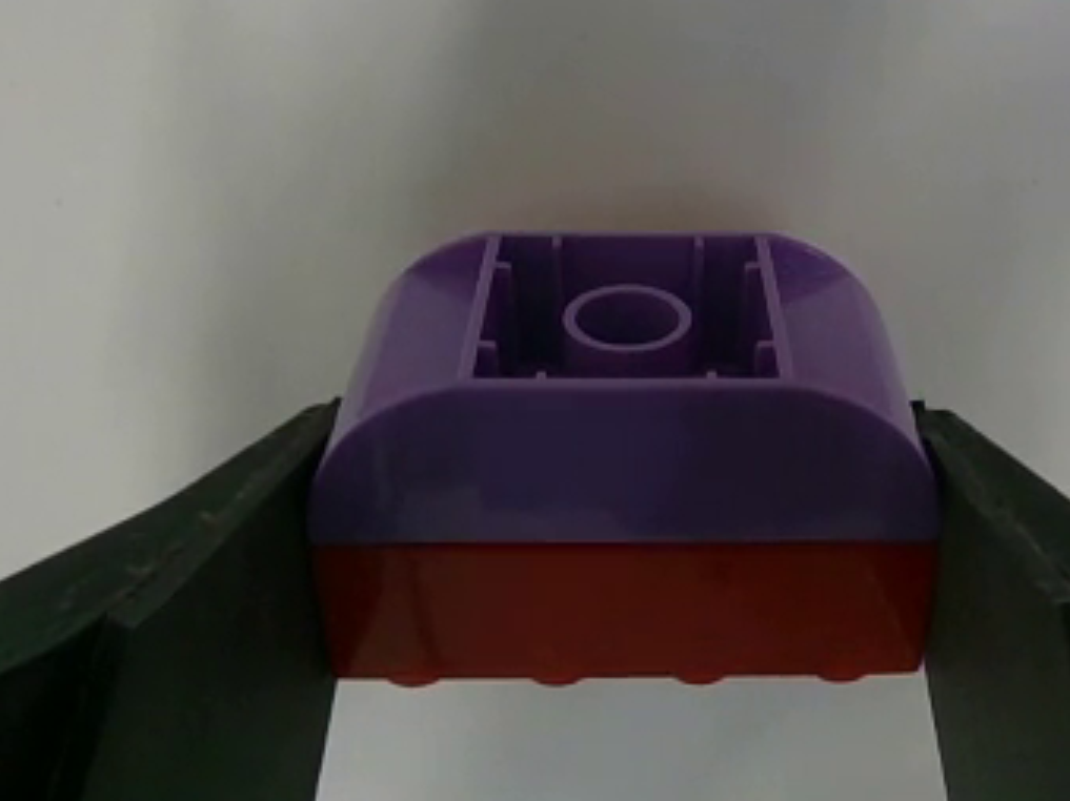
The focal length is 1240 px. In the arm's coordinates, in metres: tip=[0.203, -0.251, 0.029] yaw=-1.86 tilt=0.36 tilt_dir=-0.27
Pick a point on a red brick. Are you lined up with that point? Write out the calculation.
Red brick: at (626, 613)
Going straight down, the gripper lands at: (634, 436)
Gap right in the image ≈ 0.000 m
Gap up in the image ≈ -0.001 m
Image right, in the arm's axes = (cos(yaw), sin(yaw)) = (cos(-1.86), sin(-1.86)) = (-0.285, -0.958)
Image up, in the arm's axes = (-sin(yaw), cos(yaw)) = (0.958, -0.285)
Move = gap right * image right + gap up * image up = 0.000 * (-0.285, -0.958) + (-0.001) * (0.958, -0.285) = (-0.001, 0.000) m
Goal = tip + move = (0.203, -0.251) + (-0.001, 0.000) = (0.202, -0.251) m
Distance to move = sqrt((-0.001)^2 + 0.000^2) = 0.001 m
Lined up (within 0.02 m)? 0.001 < 0.02, so yes
